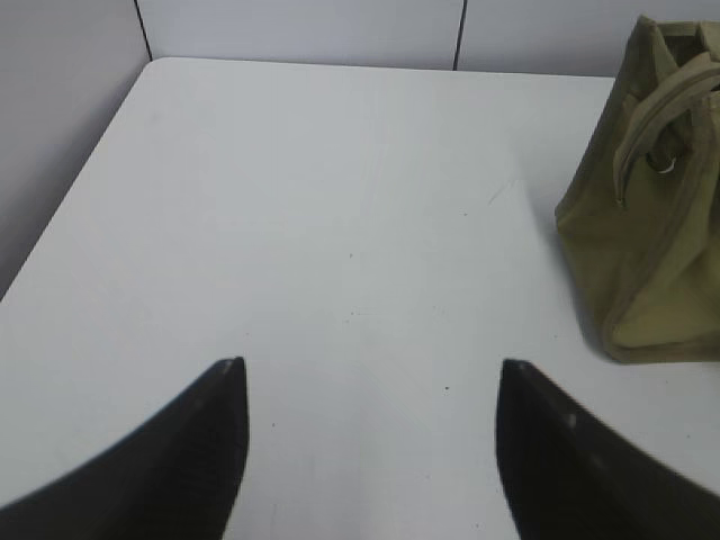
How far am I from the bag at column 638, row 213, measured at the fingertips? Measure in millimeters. Measured from the fingertips, the bag at column 638, row 213 is 352 mm away.
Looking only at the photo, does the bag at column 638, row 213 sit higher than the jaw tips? Yes.
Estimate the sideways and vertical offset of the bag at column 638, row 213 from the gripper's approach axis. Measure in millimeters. The alignment correction needed for the bag at column 638, row 213 in gripper coordinates is 196 mm to the right and 41 mm down.
